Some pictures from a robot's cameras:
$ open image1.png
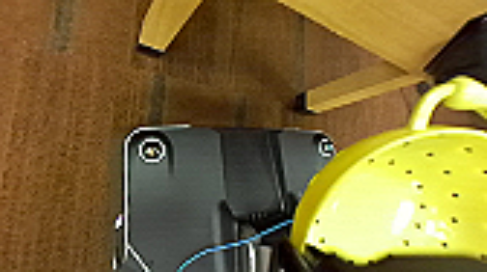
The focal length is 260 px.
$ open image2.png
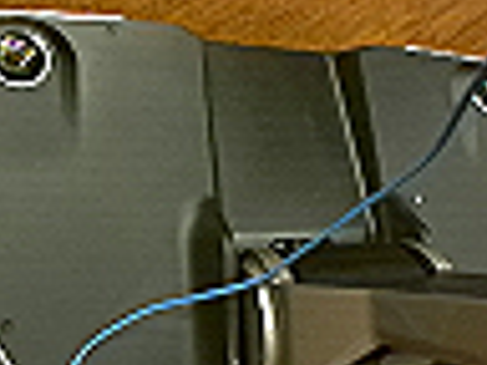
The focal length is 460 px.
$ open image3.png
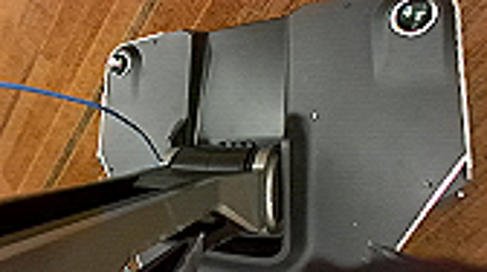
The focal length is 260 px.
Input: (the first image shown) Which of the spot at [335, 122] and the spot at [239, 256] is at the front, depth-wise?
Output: the spot at [239, 256]
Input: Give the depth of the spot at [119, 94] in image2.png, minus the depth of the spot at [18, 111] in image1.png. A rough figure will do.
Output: -26 cm
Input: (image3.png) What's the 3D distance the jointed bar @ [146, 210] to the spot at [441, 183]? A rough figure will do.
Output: 35 cm
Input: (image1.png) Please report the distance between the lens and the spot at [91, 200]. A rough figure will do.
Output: 75 cm
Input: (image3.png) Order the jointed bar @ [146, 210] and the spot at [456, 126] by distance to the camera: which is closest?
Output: the jointed bar @ [146, 210]
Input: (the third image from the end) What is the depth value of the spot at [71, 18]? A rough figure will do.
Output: 77 cm
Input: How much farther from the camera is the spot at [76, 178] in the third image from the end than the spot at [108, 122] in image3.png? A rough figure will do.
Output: 17 cm
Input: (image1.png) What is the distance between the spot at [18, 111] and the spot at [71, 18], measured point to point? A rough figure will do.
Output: 30 cm
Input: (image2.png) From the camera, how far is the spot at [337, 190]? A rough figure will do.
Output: 52 cm
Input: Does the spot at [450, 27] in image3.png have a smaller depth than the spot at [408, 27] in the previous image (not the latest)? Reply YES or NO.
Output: YES
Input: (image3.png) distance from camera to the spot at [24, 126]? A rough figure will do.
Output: 113 cm
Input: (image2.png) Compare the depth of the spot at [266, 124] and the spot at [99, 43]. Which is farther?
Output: the spot at [266, 124]
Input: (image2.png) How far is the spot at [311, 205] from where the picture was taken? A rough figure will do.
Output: 50 cm
